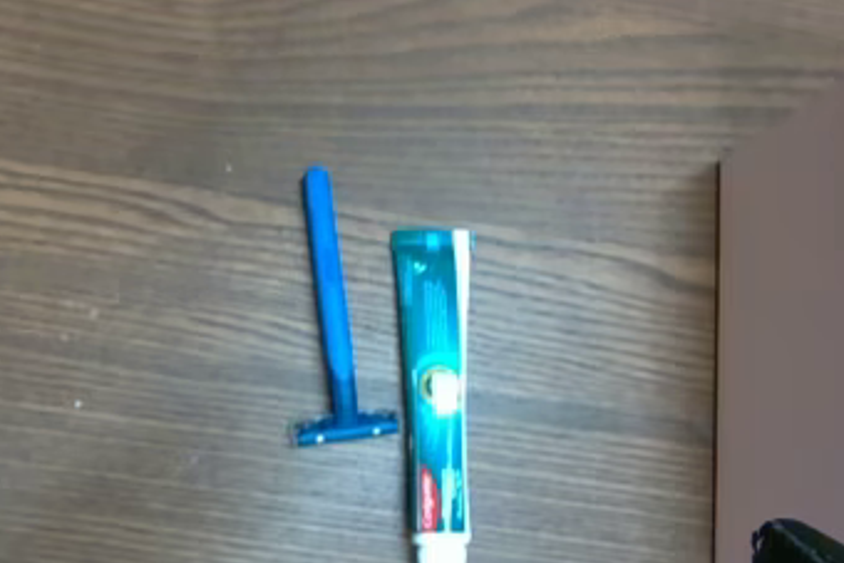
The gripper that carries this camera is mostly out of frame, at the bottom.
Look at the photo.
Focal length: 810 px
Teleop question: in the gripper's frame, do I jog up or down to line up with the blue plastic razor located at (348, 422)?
down
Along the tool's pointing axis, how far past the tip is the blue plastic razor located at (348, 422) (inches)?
7.1
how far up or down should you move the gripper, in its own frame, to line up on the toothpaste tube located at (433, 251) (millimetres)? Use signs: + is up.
-71
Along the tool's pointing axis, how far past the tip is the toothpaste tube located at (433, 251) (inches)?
9.2
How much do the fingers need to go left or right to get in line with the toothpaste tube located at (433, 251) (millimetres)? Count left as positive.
-30
